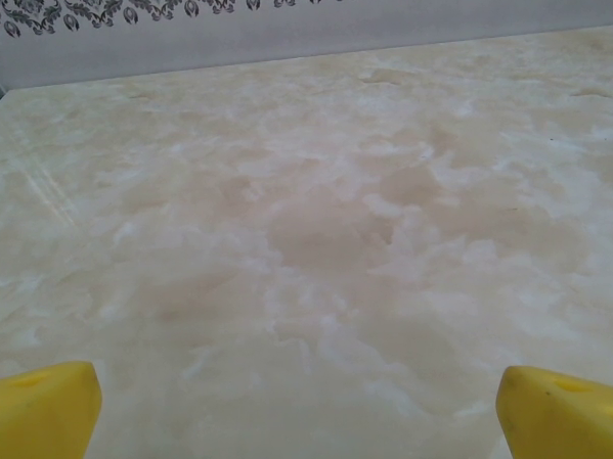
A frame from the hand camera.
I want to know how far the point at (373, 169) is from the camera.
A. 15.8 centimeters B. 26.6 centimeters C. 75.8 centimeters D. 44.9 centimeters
B. 26.6 centimeters

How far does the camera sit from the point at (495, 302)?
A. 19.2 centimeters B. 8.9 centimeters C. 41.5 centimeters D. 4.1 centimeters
A. 19.2 centimeters

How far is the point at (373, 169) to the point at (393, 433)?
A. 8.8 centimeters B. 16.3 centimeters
B. 16.3 centimeters

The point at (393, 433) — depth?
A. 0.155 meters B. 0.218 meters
A. 0.155 meters

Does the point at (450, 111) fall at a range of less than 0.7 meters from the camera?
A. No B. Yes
B. Yes

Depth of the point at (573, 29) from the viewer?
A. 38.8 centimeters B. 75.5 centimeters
A. 38.8 centimeters

